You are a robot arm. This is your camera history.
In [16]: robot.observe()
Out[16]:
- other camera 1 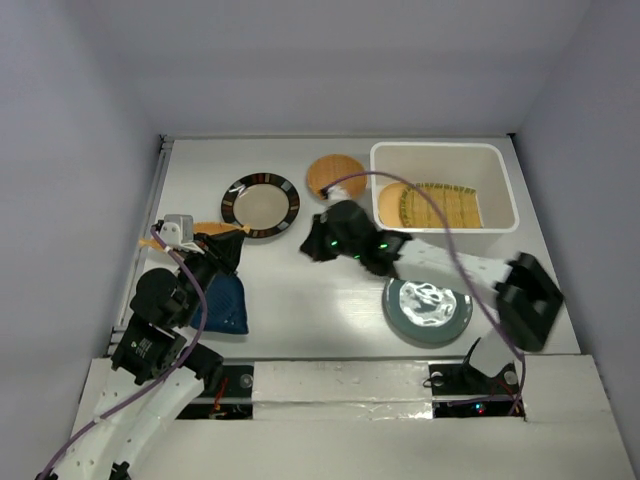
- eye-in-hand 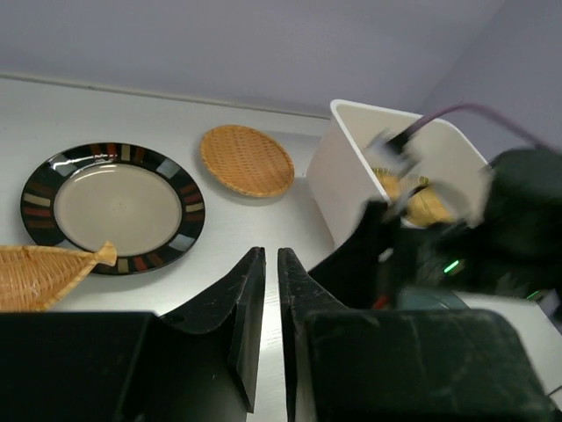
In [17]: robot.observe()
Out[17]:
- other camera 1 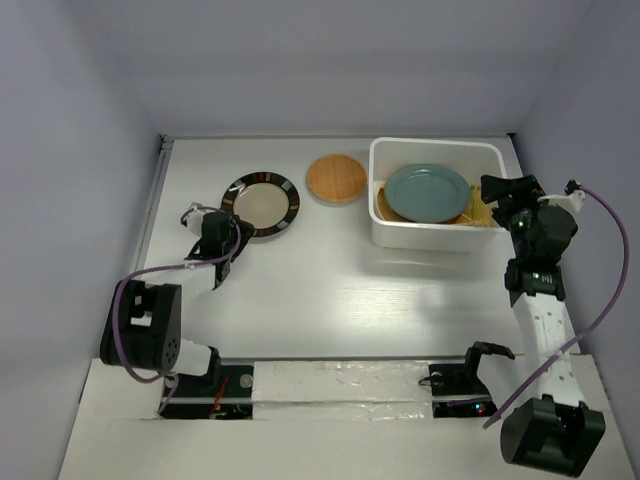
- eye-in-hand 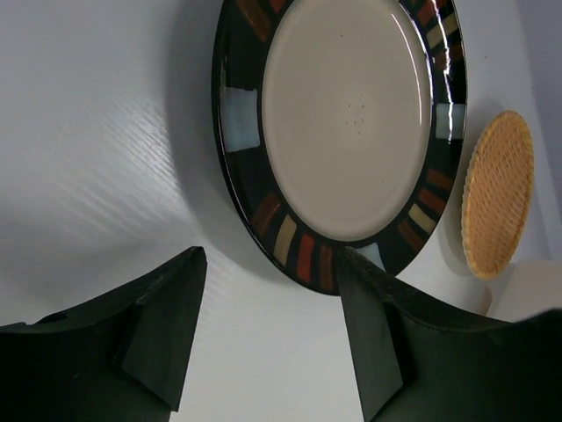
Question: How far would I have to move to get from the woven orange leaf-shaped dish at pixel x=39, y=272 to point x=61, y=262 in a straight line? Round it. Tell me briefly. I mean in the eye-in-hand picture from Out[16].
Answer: About 0.02 meters.

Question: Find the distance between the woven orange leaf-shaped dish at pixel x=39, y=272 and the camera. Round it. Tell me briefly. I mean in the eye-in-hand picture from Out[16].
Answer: About 0.36 meters.

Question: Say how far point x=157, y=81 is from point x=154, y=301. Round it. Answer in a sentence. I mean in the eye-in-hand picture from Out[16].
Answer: It comes to 0.44 meters.

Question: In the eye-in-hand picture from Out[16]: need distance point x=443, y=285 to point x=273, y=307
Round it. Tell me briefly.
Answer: roughly 0.26 meters

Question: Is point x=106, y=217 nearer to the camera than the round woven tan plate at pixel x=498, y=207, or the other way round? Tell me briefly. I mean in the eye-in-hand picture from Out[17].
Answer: Going with point x=106, y=217.

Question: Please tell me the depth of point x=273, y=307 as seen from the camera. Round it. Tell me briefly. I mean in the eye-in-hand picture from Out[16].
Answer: Roughly 0.48 meters.

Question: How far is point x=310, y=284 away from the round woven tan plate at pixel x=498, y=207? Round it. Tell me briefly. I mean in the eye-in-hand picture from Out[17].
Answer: 0.31 meters or so.

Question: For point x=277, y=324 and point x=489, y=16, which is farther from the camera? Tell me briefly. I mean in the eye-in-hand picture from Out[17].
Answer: Farther: point x=489, y=16

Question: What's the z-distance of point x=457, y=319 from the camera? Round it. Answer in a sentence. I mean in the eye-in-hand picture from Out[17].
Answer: Point x=457, y=319 sits about 0.07 meters away.

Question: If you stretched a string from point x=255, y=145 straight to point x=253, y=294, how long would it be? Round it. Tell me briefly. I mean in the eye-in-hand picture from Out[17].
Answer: Approximately 0.08 meters.

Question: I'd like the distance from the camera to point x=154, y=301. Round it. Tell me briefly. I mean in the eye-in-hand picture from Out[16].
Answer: Looks like 0.41 meters.

